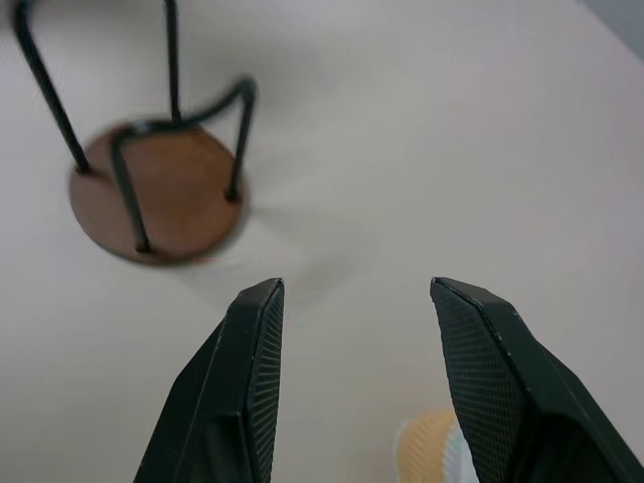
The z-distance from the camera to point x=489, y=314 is 75 millimeters.
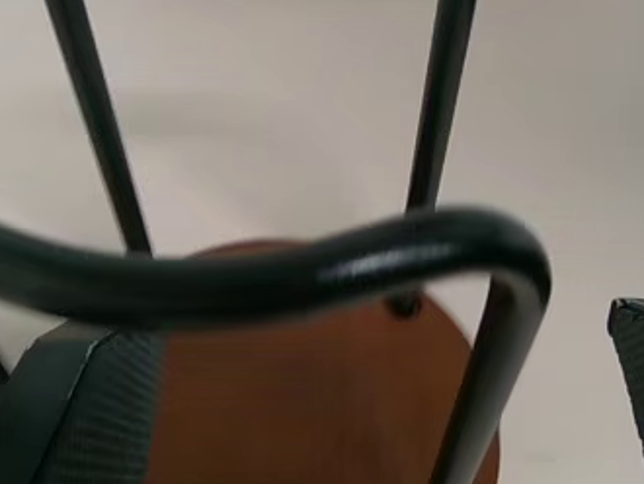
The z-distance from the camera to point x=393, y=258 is 65 millimeters.
